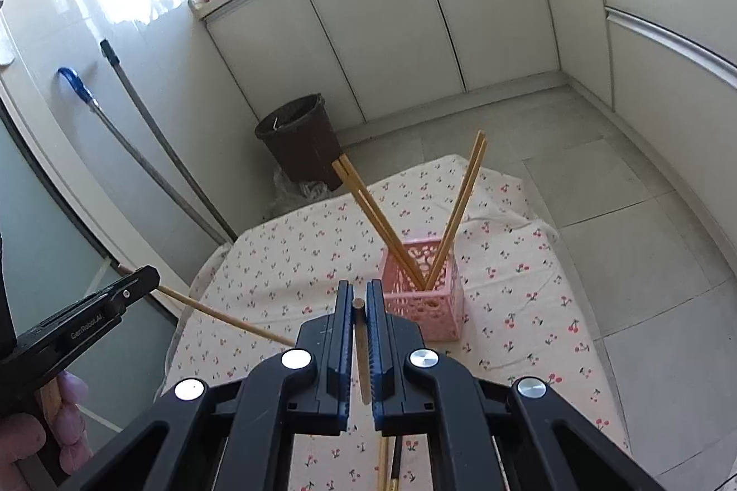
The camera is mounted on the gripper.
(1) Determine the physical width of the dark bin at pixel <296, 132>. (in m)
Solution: 0.215 metres
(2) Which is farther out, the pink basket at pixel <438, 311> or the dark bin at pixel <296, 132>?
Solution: the dark bin
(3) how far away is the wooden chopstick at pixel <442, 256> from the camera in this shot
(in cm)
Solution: 33.4 centimetres
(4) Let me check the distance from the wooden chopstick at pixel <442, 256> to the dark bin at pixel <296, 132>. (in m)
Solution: 0.805 metres
